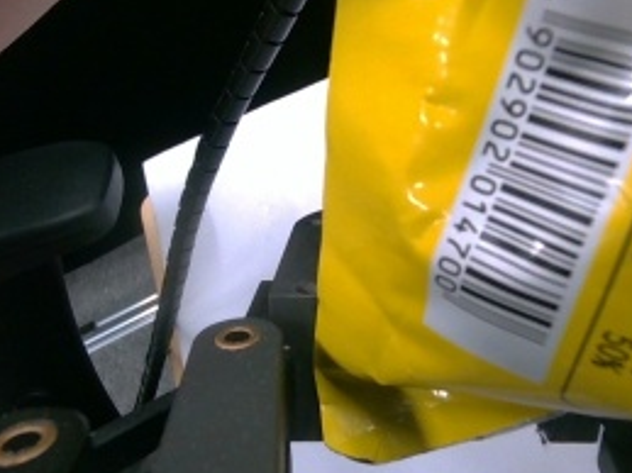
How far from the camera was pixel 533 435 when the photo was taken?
18.9cm

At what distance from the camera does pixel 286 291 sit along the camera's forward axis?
89mm

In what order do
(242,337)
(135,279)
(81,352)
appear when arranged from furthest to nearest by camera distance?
1. (135,279)
2. (81,352)
3. (242,337)

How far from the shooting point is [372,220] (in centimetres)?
7.6

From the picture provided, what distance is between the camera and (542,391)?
66 mm

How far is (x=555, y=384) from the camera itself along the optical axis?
65mm

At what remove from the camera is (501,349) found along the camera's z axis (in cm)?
6.7

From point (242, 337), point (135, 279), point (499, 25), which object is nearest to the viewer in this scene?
point (499, 25)

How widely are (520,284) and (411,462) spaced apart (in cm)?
15.9

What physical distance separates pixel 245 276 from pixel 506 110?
9.77 inches

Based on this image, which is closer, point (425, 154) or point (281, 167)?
point (425, 154)

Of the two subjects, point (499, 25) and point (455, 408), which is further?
point (455, 408)

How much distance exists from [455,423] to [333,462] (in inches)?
5.17

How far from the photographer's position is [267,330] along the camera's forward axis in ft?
0.264

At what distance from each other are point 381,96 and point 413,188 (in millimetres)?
13

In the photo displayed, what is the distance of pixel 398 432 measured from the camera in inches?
3.91

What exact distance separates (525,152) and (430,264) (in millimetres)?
19

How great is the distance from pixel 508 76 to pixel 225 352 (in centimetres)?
5.2

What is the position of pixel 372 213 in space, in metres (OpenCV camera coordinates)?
(0.008, -0.003, 0.076)

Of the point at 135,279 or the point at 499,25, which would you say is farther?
the point at 135,279

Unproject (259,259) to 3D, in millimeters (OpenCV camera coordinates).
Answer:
(-30, 13, 303)

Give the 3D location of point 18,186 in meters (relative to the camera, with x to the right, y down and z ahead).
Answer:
(-0.156, -0.027, 0.300)

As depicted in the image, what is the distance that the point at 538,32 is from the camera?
56 mm
